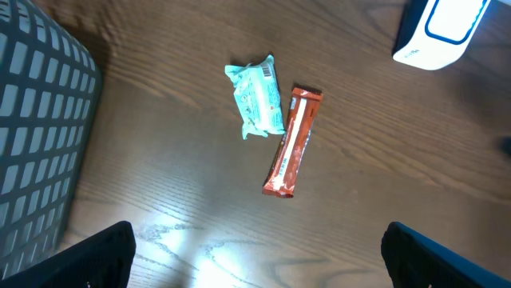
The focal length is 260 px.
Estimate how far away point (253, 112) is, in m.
0.39
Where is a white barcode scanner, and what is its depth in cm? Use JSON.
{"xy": [441, 21], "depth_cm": 37.1}
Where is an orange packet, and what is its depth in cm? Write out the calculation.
Location: (306, 100)
Edge pixels: (276, 196), (308, 91)
Span in pixels = sqrt((308 - 276)**2 + (196 - 91)**2) = 110 px
Actual span ~ 18.1 cm
Depth = focal length * actual span / span in pixels = 260 * 18.1 / 110 = 42.8 cm
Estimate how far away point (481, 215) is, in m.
0.48
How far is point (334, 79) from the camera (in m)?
0.44
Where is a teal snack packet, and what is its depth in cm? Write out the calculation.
Location: (252, 78)
Edge pixels: (249, 64), (262, 135)
Span in pixels = sqrt((262 - 249)**2 + (135 - 64)**2) = 72 px
Actual span ~ 11.1 cm
Depth = focal length * actual span / span in pixels = 260 * 11.1 / 72 = 40.1 cm
